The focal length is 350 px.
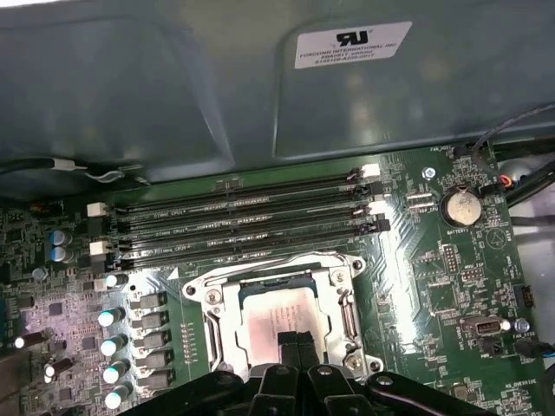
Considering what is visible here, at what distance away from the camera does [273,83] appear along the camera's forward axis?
0.363 feet

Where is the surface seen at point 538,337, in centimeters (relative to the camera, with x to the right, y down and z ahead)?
(15.9, 7.6, 20.6)

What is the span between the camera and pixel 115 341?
180 millimetres

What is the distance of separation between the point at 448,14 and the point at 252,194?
131mm

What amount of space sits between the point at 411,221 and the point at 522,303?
0.08 metres

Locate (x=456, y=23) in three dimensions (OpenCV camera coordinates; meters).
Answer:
(0.049, -0.051, 0.092)

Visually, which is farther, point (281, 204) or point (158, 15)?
point (281, 204)

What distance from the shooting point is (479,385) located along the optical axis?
189 mm

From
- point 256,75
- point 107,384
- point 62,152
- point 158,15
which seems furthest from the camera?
point 107,384

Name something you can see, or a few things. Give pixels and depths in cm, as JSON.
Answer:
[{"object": "cpu", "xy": [264, 315], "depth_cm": 18.3}, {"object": "square metal-framed socket", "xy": [212, 299], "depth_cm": 18.5}]

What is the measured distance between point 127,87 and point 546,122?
225mm

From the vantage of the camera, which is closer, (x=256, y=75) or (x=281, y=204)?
(x=256, y=75)

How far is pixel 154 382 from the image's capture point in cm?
17.8

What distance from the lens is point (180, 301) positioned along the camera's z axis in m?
0.19

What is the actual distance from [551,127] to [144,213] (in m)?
0.25

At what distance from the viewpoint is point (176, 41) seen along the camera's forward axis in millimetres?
85

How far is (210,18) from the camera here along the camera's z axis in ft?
0.26

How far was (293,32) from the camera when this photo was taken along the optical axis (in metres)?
0.09
